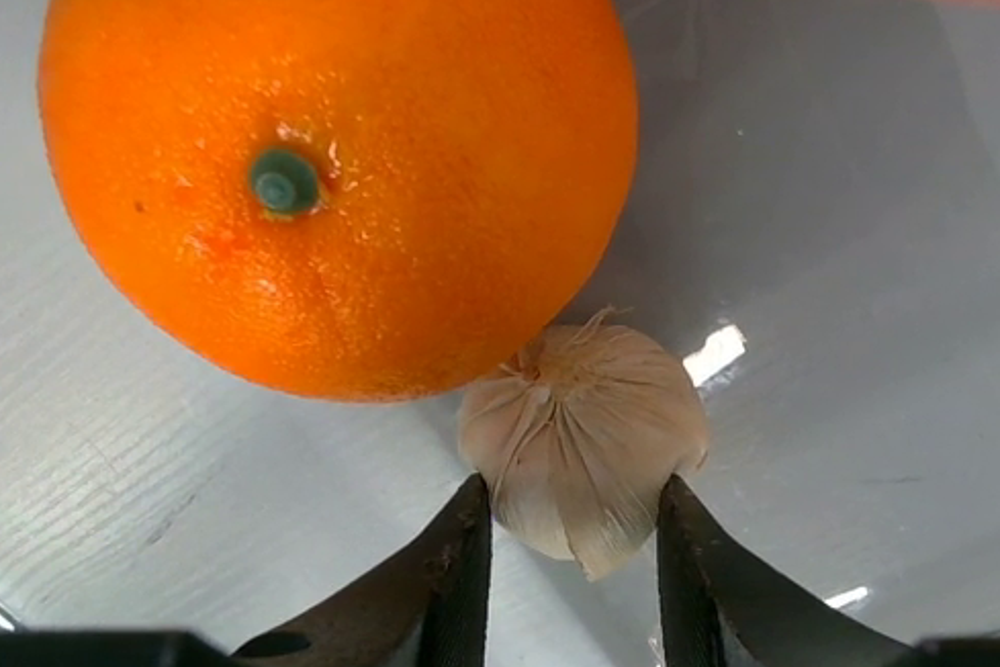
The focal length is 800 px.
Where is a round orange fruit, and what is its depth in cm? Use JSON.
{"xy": [336, 134], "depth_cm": 8.0}
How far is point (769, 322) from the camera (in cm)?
16.8
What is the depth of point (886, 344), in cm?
17.0
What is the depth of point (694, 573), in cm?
9.7
